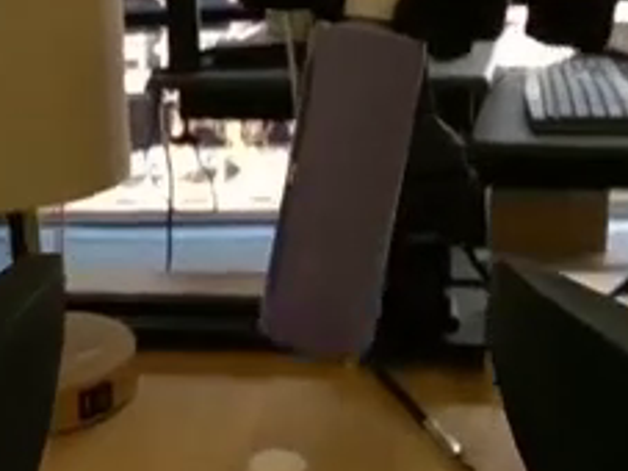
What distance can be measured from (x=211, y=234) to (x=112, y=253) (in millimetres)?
422

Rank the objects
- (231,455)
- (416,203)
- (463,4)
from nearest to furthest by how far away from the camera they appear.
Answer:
(463,4) → (231,455) → (416,203)

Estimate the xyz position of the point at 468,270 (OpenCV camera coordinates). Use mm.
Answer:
(124, 26, 769)

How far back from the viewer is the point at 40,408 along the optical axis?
0.307ft

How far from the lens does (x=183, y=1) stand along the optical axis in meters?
1.216

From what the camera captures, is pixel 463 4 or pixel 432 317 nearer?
pixel 463 4

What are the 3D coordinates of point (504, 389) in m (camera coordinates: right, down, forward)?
(0.021, 0.017, 0.107)

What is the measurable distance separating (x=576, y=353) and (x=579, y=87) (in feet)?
4.155

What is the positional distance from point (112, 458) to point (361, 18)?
0.365 meters

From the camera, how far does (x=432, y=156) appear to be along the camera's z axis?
2.301 ft

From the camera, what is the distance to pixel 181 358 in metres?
0.740

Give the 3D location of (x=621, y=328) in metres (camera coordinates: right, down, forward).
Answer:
(0.028, 0.008, 0.090)

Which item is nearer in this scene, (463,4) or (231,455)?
(463,4)

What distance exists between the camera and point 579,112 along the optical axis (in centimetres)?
116.6

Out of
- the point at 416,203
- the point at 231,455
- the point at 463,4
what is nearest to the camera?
the point at 463,4

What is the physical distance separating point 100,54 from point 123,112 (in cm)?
4.9

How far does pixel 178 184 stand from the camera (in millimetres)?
3557

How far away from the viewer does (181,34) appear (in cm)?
122.7

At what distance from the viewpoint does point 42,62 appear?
0.559 m

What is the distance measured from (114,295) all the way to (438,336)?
28.7 centimetres

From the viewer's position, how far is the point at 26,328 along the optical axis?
0.284ft

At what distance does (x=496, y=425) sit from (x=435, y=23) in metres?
0.342
